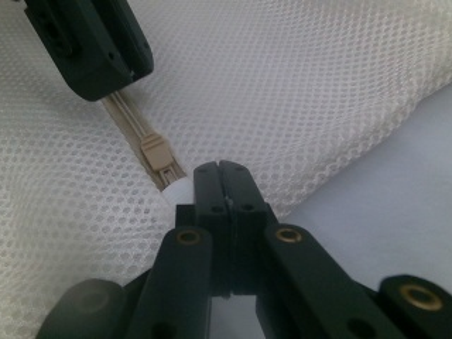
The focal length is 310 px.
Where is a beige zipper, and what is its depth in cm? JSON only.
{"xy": [149, 144], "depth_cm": 12.0}
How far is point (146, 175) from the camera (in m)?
0.111
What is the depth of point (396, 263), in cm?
11.6
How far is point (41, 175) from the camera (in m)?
0.107
